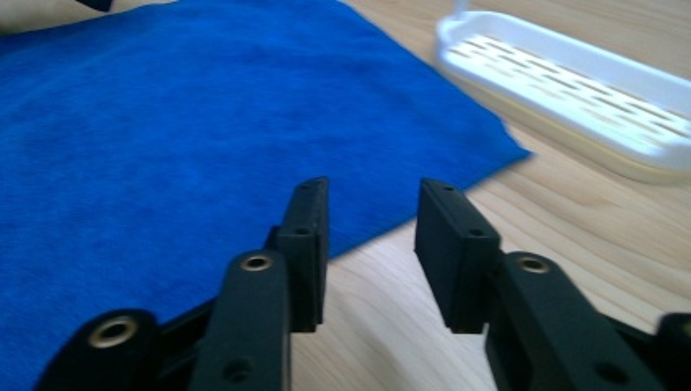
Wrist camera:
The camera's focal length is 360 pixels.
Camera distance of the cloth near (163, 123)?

0.206 m.

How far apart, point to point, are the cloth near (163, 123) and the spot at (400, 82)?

0.146 m.

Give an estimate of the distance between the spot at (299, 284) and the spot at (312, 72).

0.192 m.

